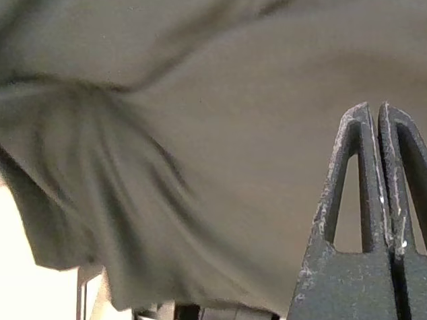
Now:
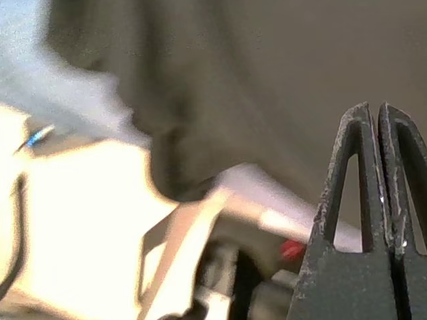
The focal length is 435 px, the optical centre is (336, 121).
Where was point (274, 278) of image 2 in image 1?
[215, 298]
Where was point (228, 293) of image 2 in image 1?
out of view
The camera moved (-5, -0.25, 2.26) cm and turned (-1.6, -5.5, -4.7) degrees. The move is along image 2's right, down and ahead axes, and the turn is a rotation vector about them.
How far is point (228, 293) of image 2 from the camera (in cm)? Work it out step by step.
Match in image 1: out of view, so can't triangulate
Depth ≈ 76.2 cm
